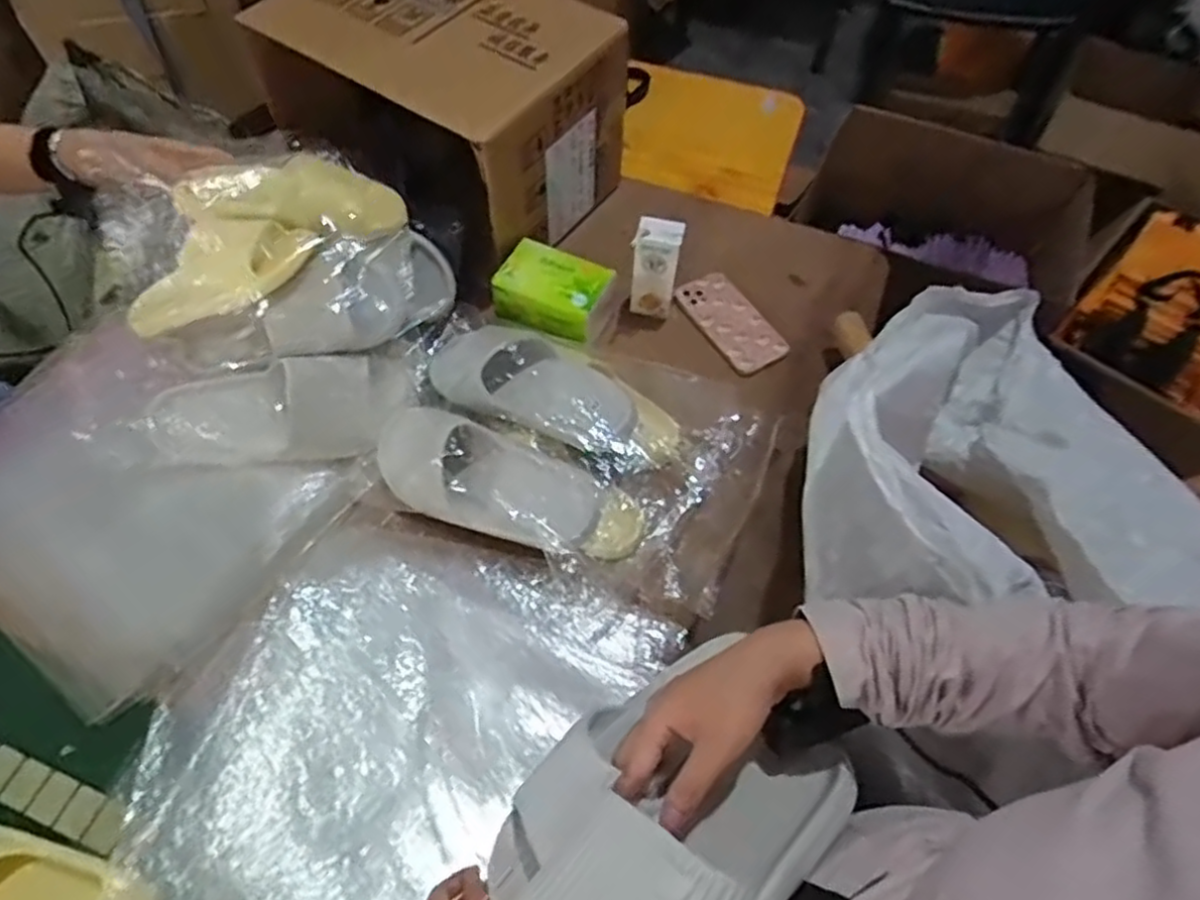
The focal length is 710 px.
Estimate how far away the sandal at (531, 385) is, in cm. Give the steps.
Edge pixels: (436, 352), (636, 422)
Physical size parallel to the image plane ≈ 23.8 cm
Size in the image = sqrt((636 - 436)^2 + (422 - 352)^2) = 212 px
Distance = focal length * physical size / size in the image = 710 * 23.8 / 212 = 79.7 cm
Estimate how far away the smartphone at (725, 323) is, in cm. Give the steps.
Edge pixels: (692, 280), (767, 366)
Physical size parallel to the image plane ≈ 15.3 cm
Size in the image = sqrt((767 - 692)^2 + (366 - 280)^2) = 114 px
Distance = focal length * physical size / size in the image = 710 * 15.3 / 114 = 95.3 cm
